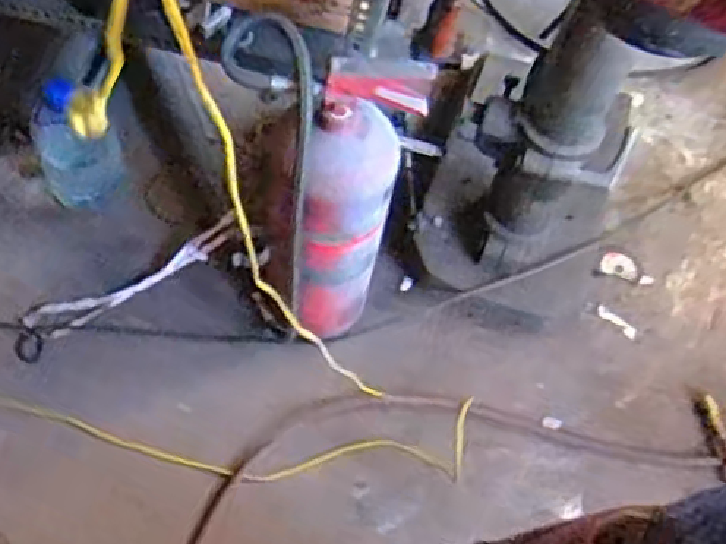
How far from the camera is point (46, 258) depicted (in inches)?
63.71

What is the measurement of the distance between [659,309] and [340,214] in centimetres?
75.5

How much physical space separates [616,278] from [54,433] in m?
1.027

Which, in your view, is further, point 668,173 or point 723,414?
point 668,173

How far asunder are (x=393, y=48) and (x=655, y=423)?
2.783 ft

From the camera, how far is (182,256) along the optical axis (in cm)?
153.9

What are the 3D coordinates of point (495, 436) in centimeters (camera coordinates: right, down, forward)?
(20.8, 26.1, 145.1)

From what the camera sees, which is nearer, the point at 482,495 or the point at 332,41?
the point at 332,41

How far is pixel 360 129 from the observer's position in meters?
1.026

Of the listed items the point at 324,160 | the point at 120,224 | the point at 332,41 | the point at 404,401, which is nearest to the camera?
the point at 324,160

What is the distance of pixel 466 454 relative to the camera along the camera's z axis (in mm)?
1456

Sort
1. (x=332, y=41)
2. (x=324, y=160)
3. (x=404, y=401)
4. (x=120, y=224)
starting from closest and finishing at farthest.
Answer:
1. (x=324, y=160)
2. (x=332, y=41)
3. (x=404, y=401)
4. (x=120, y=224)

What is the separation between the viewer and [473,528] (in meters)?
1.441

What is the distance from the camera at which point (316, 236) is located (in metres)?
1.141

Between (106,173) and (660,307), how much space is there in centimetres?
105.0

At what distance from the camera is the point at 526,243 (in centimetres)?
152.5

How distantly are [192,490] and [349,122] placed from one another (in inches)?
27.66

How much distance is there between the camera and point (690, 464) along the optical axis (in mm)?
1494

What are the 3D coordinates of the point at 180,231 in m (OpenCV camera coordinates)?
(-0.369, -0.081, 1.651)

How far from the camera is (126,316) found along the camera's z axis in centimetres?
150.2

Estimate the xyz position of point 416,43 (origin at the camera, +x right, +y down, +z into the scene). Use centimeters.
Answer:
(11.0, -47.7, 171.4)

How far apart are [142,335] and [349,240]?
0.544 meters

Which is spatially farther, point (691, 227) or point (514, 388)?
point (691, 227)
